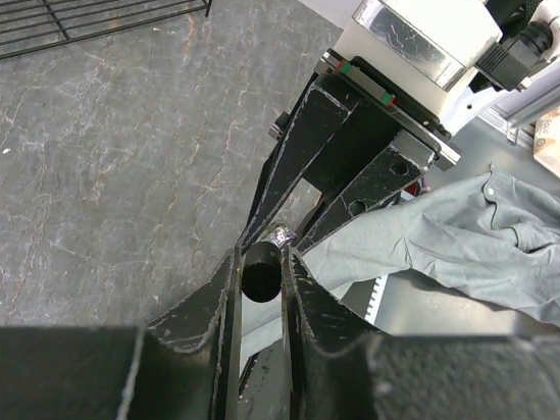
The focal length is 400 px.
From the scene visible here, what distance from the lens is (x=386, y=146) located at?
0.636ft

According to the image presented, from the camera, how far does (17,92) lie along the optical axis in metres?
0.460

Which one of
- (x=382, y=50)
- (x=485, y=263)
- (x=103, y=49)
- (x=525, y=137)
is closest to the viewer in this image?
(x=382, y=50)

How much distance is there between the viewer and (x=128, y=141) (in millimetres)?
489

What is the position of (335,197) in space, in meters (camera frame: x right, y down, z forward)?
(0.028, -0.007, 0.209)

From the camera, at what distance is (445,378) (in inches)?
1.27

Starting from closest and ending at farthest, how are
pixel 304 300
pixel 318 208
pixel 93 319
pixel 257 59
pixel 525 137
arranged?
1. pixel 304 300
2. pixel 318 208
3. pixel 93 319
4. pixel 257 59
5. pixel 525 137

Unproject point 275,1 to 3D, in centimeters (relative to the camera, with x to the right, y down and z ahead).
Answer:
(-0.7, -35.7, 67.6)

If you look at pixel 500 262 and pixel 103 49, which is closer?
pixel 103 49

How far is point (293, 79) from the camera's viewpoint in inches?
24.72

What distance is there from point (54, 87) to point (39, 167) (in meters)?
0.111

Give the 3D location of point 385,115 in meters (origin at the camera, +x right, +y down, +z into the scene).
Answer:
(0.047, -0.042, 0.179)

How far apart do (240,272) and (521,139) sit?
2.731 ft

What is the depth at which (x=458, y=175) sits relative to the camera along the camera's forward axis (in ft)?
2.237

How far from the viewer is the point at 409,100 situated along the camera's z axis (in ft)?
0.595

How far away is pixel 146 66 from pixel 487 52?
1.633 ft

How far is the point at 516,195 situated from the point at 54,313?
0.679m

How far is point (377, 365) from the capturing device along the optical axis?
1.37 inches

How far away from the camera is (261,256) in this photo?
0.149 meters

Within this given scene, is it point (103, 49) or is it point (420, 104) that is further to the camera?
point (103, 49)

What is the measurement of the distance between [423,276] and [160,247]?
369 mm

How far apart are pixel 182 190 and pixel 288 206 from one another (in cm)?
14.2
